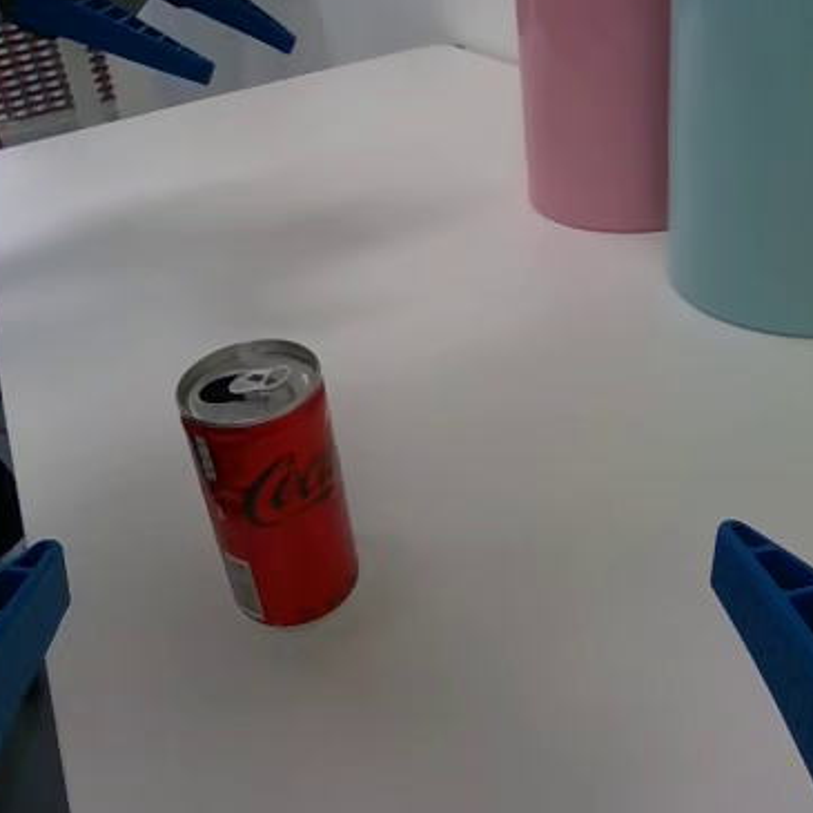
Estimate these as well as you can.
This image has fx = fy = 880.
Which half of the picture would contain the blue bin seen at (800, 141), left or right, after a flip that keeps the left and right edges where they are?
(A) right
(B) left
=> A
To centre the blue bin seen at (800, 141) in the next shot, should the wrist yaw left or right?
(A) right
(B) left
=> A
